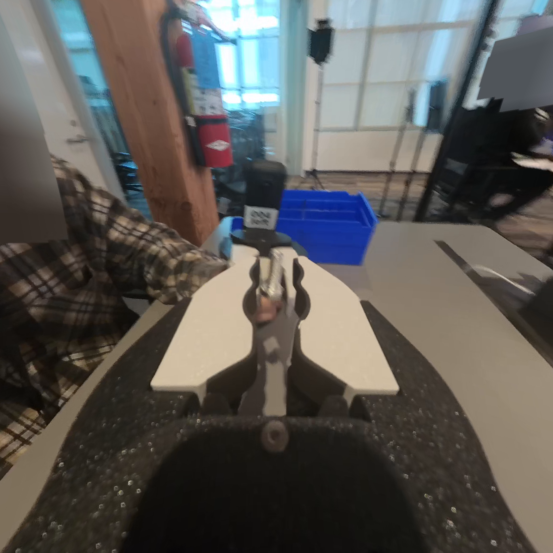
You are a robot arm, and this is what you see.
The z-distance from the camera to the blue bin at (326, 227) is 44 cm.
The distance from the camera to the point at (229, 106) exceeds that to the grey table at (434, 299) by 371 cm.
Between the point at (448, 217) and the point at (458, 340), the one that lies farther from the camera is the point at (448, 217).
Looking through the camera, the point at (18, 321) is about 27 cm away.
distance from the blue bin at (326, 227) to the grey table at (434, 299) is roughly 23 cm
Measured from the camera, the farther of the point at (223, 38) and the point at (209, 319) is the point at (223, 38).
